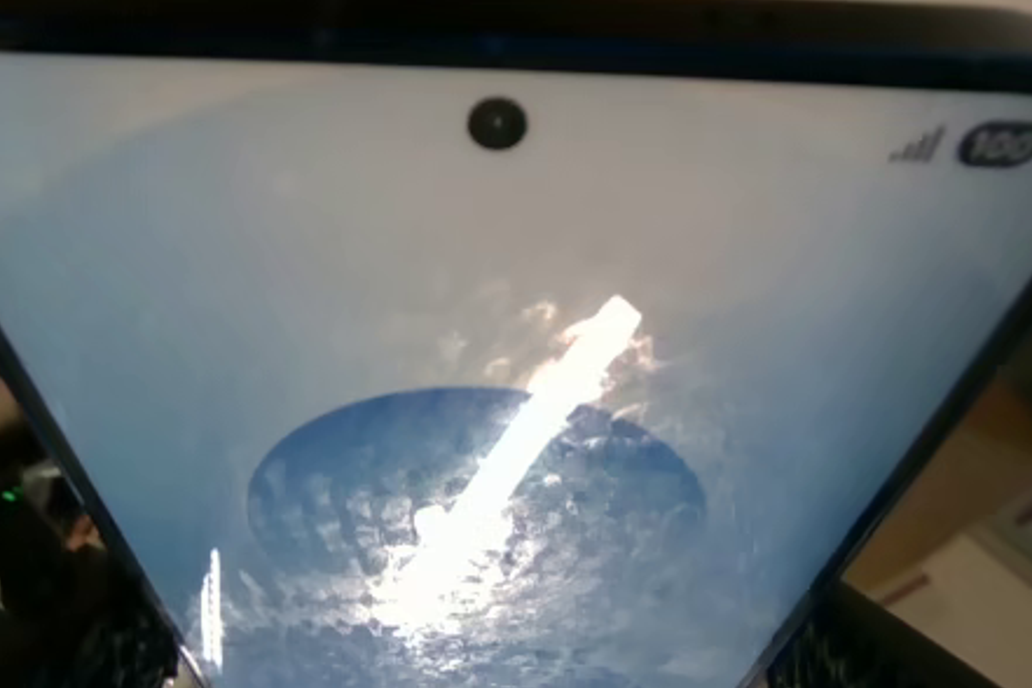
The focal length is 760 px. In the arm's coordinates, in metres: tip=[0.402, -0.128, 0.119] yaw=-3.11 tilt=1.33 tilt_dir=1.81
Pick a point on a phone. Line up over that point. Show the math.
Phone: at (497, 293)
Spot straight below the gripper: (471, 606)
Gap right in the picture: about 0.028 m
Gap up in the picture: about 0.034 m
Picture right, in the arm's axes = (cos(yaw), sin(yaw)) = (cos(-3.11), sin(-3.11)) = (-1.000, -0.032)
Picture up, in the arm's axes = (-sin(yaw), cos(yaw)) = (0.032, -1.000)
Move = gap right * picture right + gap up * picture up = 0.028 * (-1.000, -0.032) + 0.034 * (0.032, -1.000) = (-0.027, -0.035) m
New position = tip + move = (0.402, -0.128) + (-0.027, -0.035) = (0.375, -0.163) m
Distance to move = sqrt((-0.027)^2 + (-0.035)^2) = 0.044 m
Already lined up (within 0.02 m)? 0.044 >= 0.02, so no
